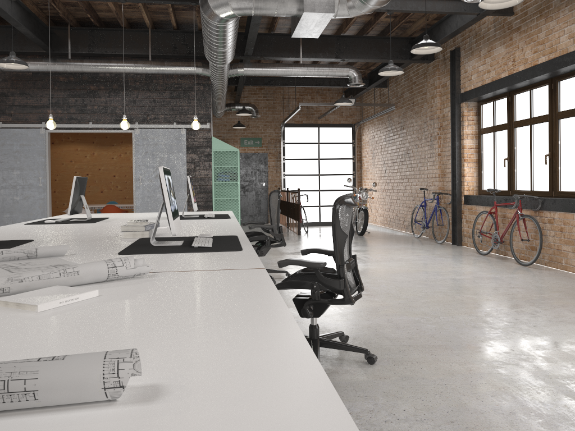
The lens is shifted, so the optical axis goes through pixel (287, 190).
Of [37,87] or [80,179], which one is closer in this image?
[80,179]

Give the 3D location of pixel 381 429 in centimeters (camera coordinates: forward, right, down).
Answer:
(231, 44, 111)

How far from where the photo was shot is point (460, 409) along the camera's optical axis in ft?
8.20

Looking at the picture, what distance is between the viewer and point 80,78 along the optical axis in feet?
30.3

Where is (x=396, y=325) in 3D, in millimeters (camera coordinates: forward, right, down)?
(3982, 875, 1085)

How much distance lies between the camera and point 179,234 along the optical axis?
3.83m

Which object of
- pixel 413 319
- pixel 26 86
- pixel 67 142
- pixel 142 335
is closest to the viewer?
pixel 142 335

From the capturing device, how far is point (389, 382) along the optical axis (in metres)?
2.85

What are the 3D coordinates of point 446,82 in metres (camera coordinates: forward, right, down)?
(9.46, 3.02, -2.05)

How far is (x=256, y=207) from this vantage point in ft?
48.2

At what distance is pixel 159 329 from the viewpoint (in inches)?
50.7

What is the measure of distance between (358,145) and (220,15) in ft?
33.1

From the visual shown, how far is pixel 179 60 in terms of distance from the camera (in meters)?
9.47

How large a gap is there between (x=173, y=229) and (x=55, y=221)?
9.79 feet

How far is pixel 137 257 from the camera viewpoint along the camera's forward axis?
2.59 metres

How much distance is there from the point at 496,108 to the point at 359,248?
10.8ft

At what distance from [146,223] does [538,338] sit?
2.98m

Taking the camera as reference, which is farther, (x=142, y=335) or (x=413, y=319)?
(x=413, y=319)

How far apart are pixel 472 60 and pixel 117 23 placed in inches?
257

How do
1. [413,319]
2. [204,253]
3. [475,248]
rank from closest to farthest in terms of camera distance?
[204,253]
[413,319]
[475,248]

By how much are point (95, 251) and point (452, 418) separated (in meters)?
2.10

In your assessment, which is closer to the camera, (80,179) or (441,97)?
(80,179)

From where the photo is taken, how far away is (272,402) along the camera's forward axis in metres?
0.85
